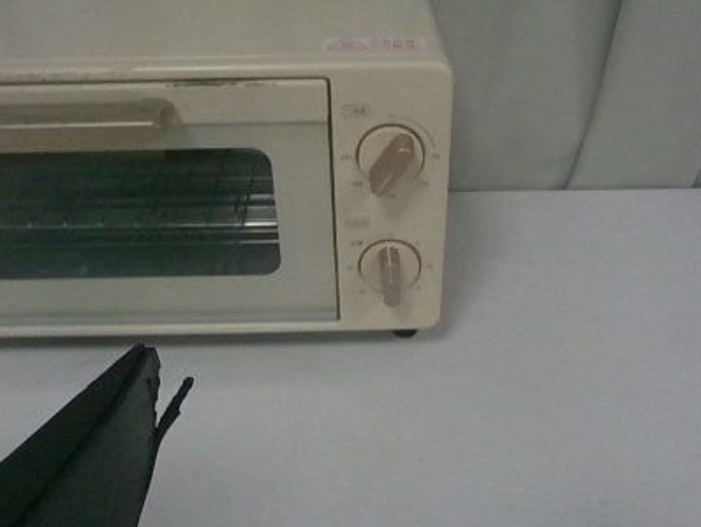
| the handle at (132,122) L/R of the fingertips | Left. |
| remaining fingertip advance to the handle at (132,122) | 8.8 in. |
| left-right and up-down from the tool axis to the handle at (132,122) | Left 4.5 in / down 2.6 in. |
